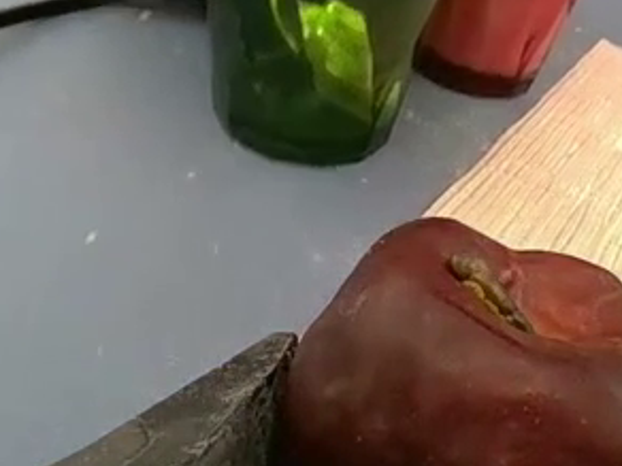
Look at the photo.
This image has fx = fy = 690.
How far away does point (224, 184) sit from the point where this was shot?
Around 22.4 centimeters.
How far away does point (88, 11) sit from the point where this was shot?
Around 29.9 centimeters.
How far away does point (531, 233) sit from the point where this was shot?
Around 22.4 centimeters.
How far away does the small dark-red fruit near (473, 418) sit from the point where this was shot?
Around 7.7 centimeters.
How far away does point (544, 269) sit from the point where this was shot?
Around 9.8 centimeters.
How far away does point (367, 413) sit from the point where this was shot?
Around 8.3 centimeters.
